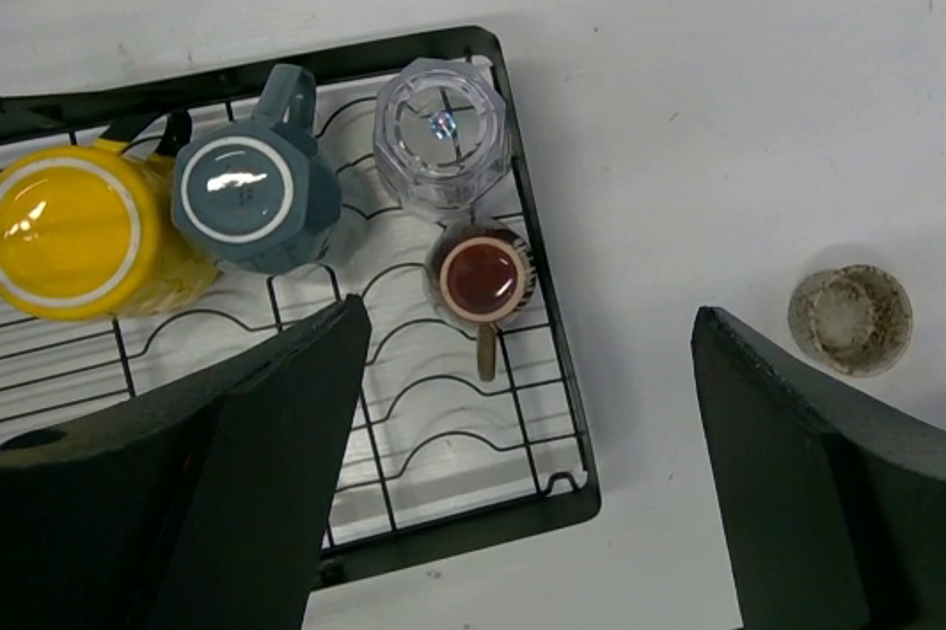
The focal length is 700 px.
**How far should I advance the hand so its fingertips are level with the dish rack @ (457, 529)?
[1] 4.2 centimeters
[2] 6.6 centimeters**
1

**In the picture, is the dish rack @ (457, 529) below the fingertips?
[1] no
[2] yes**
2

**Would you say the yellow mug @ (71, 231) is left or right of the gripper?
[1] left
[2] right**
1

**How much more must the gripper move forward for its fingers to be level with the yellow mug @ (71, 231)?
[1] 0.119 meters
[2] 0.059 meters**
1

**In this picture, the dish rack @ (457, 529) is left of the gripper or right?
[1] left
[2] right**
1

